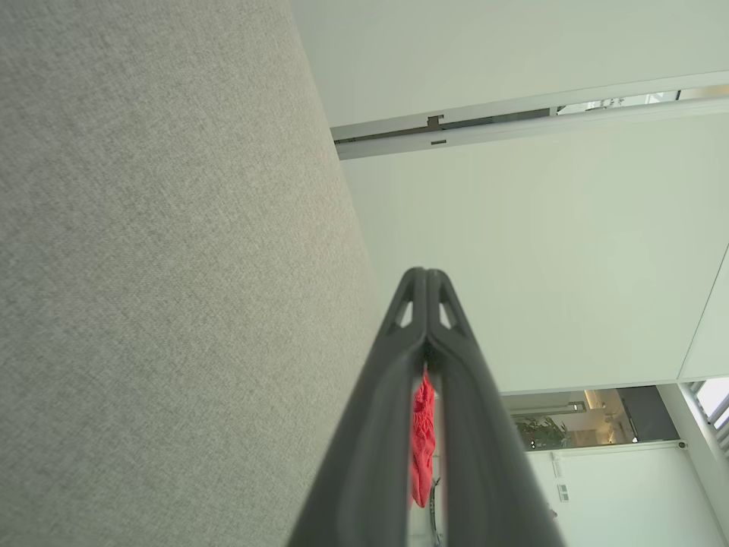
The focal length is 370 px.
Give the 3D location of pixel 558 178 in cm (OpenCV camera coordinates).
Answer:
(46.2, -22.8, 82.3)

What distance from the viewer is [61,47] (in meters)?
0.147

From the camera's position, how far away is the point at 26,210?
139 mm

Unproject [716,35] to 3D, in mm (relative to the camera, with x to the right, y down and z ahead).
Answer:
(676, -462, 591)

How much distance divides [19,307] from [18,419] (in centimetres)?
3.9

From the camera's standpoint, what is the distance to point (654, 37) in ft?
2.013

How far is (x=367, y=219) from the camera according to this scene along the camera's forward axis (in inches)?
37.91

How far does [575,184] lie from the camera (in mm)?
826

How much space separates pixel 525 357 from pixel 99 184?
131.2cm

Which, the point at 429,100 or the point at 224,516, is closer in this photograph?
the point at 224,516

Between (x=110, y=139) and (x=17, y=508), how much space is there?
5.66 inches

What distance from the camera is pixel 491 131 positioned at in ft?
2.551

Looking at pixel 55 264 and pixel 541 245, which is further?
pixel 541 245

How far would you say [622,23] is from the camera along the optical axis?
611 millimetres

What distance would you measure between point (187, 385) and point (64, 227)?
3.75 inches

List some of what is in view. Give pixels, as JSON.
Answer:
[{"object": "garment", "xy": [423, 436]}]

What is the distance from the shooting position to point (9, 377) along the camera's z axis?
13.6cm

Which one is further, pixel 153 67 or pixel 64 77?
pixel 153 67
